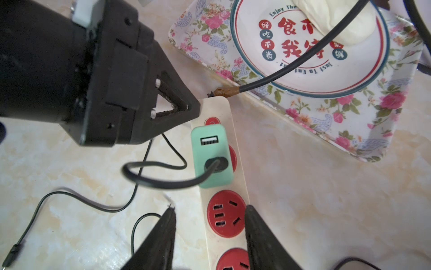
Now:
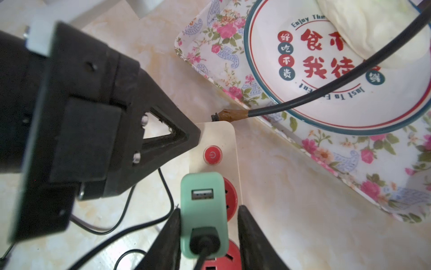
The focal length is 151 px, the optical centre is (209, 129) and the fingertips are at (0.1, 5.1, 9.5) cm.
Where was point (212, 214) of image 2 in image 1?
[219, 151]
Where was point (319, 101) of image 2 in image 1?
[297, 76]
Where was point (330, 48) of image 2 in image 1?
[303, 32]
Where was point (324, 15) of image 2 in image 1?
[295, 5]
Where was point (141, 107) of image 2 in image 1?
[155, 70]
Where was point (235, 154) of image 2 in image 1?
[232, 123]
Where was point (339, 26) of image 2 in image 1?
[308, 13]
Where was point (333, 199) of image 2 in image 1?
[314, 155]
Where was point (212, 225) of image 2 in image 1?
[220, 156]
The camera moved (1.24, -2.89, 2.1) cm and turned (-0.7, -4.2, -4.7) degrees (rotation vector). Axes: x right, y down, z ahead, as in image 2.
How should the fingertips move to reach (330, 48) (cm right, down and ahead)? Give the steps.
Same point in image 1: (303, 32)
Lens distortion: small, but non-square pixels can throw off triangulation
Depth: about 18.8 cm
Right of the camera: about 15.1 cm
Down from the camera: about -9.4 cm
Offset = (right, down, depth) - fingertips = (15.1, -9.4, 18.8) - (0.1, 5.1, 9.5) = (15.0, -14.5, 9.3) cm
Would closing now pinch that exact spot? no
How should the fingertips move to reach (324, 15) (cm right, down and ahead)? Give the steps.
Same point in image 1: (295, 5)
Lens distortion: small, but non-square pixels can throw off triangulation
Depth: about 19.1 cm
Right of the camera: about 14.5 cm
Down from the camera: about -13.5 cm
Offset = (right, down, depth) - fingertips = (14.5, -13.5, 19.1) - (0.1, 5.1, 9.5) = (14.4, -18.6, 9.6) cm
Would closing now pinch that exact spot? no
